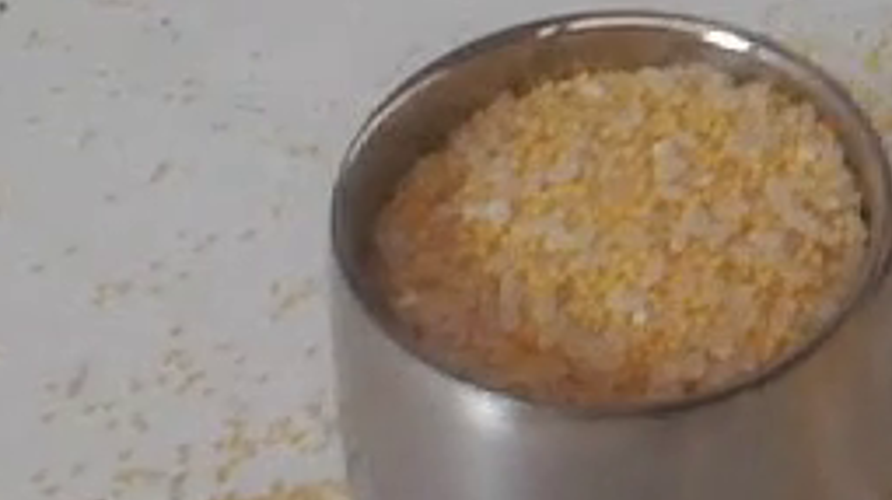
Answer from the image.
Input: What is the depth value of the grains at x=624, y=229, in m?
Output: About 0.205 metres.
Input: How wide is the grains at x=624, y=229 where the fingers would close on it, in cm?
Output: About 5.9 centimetres.
